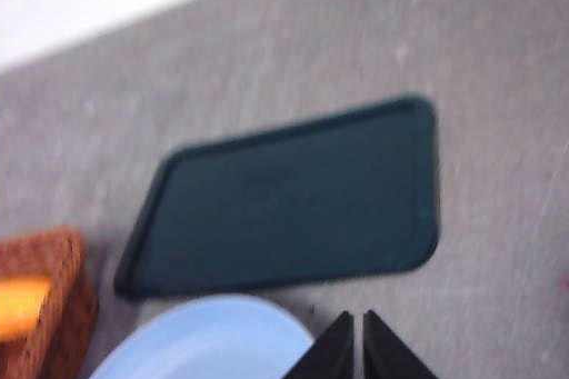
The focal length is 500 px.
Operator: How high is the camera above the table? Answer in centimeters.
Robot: 27.6
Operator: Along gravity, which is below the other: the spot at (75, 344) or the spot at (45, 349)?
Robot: spot at (75, 344)
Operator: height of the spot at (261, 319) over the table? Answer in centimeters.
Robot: 1.7
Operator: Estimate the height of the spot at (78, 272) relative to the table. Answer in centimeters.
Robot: 5.1
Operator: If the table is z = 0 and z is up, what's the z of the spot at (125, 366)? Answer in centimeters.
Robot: 1.6
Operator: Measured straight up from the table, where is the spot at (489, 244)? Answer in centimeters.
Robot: 0.0
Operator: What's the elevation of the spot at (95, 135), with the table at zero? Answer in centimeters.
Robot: 0.0
